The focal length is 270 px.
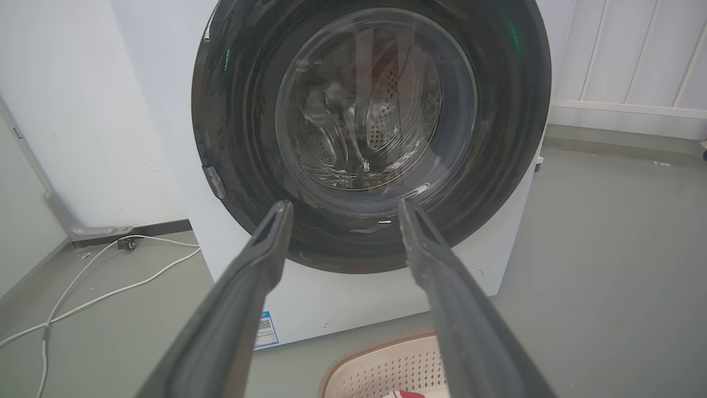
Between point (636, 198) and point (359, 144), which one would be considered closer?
point (359, 144)

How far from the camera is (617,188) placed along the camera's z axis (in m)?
1.075

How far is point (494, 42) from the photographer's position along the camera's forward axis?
14.35 inches

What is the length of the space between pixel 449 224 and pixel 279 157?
12.43 inches

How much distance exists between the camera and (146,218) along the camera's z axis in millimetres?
1069

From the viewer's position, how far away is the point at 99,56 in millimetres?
778

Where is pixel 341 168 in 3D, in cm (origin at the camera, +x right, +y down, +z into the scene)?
(-2.0, -4.2, 49.5)

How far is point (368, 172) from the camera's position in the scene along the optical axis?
1.676ft

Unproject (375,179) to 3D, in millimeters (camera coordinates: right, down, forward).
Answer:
(44, -21, 517)

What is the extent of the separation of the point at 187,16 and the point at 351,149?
0.292 metres

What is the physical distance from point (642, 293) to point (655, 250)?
0.774 feet

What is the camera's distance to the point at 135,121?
89.3 cm

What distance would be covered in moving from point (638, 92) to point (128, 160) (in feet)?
7.794

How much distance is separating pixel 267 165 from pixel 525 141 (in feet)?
1.327

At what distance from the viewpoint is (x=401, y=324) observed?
654 mm

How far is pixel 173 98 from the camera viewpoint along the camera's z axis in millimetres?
341

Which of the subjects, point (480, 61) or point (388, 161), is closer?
point (480, 61)

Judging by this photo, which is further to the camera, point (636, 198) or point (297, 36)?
point (636, 198)

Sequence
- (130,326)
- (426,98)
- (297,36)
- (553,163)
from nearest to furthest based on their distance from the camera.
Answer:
(297,36)
(426,98)
(130,326)
(553,163)

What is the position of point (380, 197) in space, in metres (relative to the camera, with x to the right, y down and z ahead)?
(0.052, 0.011, 0.513)

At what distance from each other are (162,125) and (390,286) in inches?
20.14

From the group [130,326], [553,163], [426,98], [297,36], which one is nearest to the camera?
[297,36]

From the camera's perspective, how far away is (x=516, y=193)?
1.790 feet
